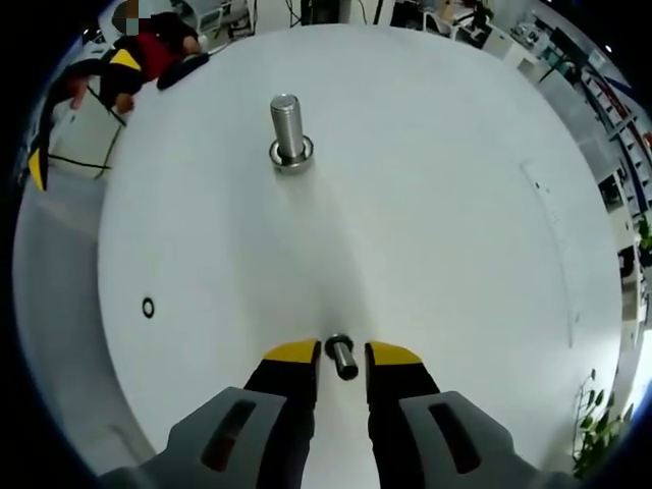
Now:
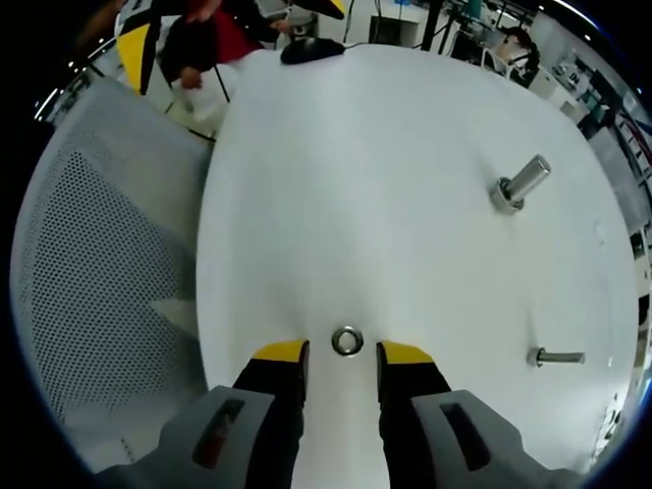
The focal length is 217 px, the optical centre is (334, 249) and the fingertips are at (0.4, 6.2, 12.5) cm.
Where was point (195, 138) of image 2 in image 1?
[87, 179]
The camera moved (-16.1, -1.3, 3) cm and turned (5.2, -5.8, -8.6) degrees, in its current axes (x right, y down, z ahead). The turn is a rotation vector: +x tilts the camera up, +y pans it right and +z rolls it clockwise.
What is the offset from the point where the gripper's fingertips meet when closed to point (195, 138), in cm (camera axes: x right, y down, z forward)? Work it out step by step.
In image 1: (87, 179)
Lens distortion: too large to triangulate
Depth: about 16.9 cm
Right of the camera: about -14.5 cm
Down from the camera: about -11.7 cm
Offset = (right, down, depth) - fingertips = (-14.5, -11.7, 16.9) - (0.4, 6.2, 12.5) = (-14.9, -17.9, 4.4) cm
Between the fingers? no
